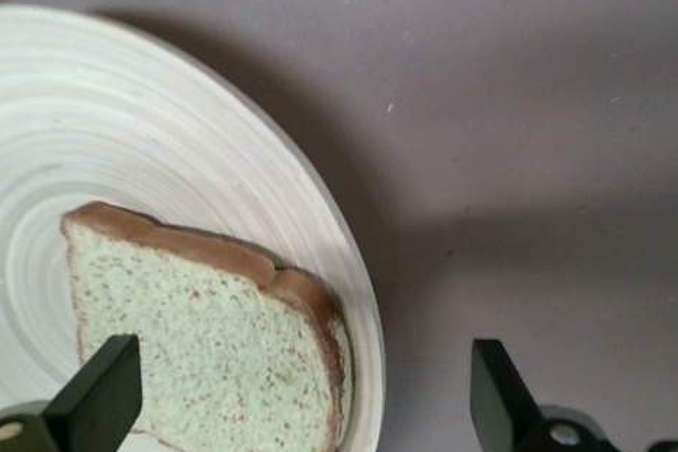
gripper tip distance to the bread seen at (246, 346) (centimeters): 7.4
L/R offset from the gripper to the plate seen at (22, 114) (centimeters; positive means right): -13.7
Gripper-view vertical move to the plate: up
